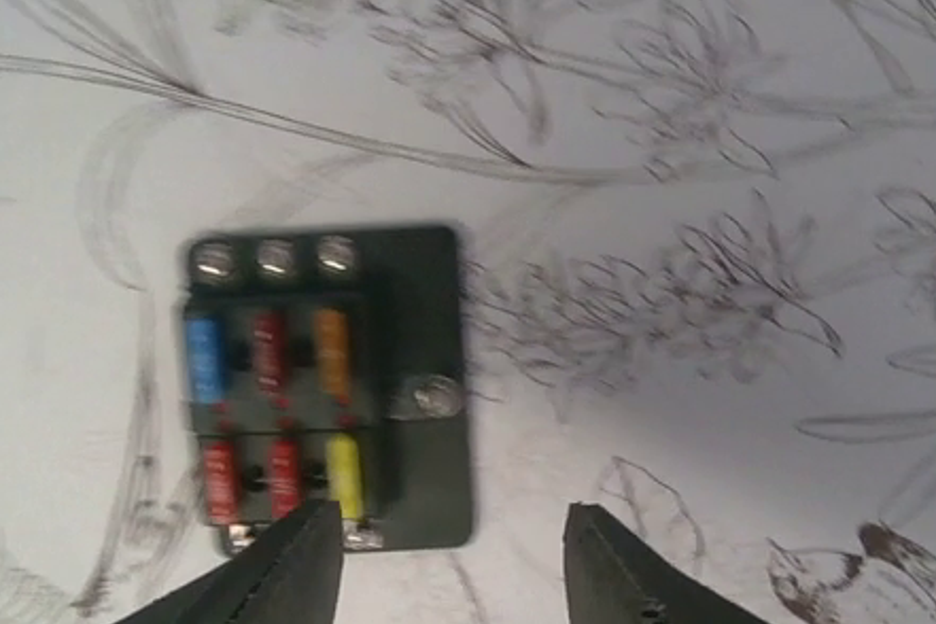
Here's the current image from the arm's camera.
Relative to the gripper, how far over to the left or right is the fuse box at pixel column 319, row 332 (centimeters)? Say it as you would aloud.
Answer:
three centimetres to the left
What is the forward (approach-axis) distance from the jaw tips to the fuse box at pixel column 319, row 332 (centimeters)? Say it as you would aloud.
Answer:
six centimetres
